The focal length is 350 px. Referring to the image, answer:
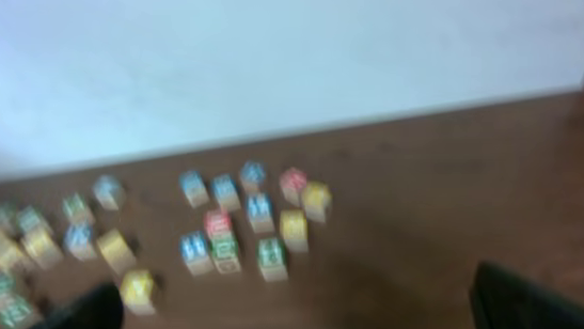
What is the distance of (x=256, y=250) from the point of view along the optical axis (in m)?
0.457

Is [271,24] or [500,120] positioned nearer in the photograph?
[271,24]

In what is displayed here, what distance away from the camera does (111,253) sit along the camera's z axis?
17.39 inches

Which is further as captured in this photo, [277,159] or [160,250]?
[277,159]

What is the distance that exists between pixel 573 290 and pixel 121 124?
2.225 ft

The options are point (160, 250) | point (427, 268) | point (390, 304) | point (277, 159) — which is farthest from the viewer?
point (277, 159)

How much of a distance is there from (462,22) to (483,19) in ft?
0.104

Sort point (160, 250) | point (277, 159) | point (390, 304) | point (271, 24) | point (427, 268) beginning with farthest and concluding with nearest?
point (277, 159)
point (271, 24)
point (160, 250)
point (427, 268)
point (390, 304)

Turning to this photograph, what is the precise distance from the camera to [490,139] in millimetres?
576

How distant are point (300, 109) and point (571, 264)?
1.422 ft

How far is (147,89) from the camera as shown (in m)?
0.562

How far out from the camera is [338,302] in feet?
1.287

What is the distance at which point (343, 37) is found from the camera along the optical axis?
0.544 metres

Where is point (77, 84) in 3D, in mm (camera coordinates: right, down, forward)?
(-343, -127, 546)

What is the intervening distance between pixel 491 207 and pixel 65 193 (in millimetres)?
672

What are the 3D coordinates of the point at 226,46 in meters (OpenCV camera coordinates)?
(-0.100, -0.180, 0.533)

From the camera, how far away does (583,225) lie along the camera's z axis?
43.6 cm

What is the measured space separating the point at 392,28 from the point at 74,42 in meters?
0.478

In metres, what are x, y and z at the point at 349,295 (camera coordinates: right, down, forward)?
(0.067, 0.152, 0.398)

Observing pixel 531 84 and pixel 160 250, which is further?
pixel 531 84

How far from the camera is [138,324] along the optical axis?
0.396m

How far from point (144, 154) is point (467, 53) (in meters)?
0.594

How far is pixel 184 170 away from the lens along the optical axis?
0.599 m
